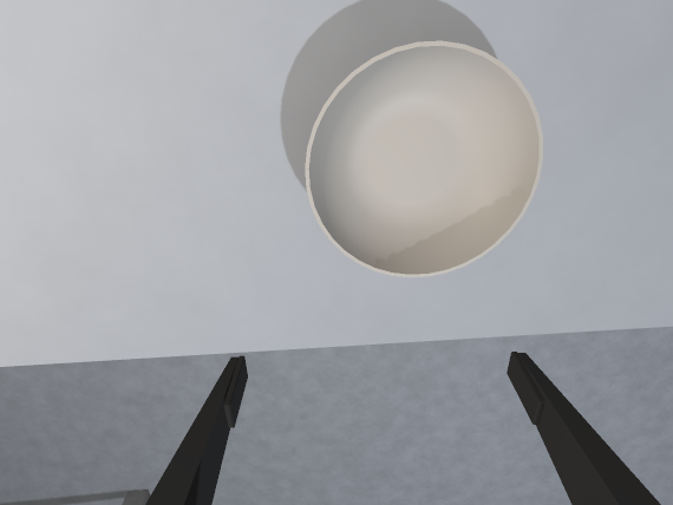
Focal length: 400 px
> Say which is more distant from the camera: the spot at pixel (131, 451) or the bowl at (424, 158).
the spot at pixel (131, 451)
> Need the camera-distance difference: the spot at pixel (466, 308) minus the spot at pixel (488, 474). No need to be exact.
-125 centimetres
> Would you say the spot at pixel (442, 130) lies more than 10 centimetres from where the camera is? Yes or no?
yes
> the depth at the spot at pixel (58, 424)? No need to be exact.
146 centimetres
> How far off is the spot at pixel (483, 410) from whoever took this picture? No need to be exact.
150 centimetres
